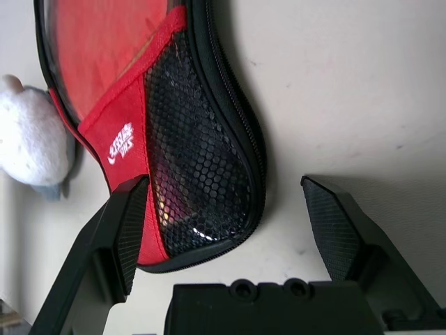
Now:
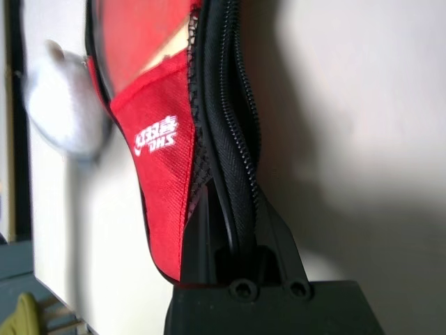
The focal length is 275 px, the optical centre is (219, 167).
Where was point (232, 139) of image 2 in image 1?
moved
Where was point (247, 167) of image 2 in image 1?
moved
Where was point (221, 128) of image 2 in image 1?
moved
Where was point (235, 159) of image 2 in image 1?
moved
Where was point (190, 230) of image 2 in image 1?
on the gripper
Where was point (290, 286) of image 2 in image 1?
on the gripper
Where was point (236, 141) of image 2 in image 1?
moved
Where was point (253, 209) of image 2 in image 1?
on the gripper
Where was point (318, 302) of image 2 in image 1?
on the gripper
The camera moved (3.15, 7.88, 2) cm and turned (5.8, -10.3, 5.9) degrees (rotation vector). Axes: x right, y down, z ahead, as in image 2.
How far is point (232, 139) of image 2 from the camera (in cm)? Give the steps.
Same point in image 1: it moved, so can't triangulate
Estimated depth ≈ 9.4 cm
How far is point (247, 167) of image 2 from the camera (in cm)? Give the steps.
Same point in image 1: it moved, so can't triangulate
Estimated depth ≈ 9.3 cm
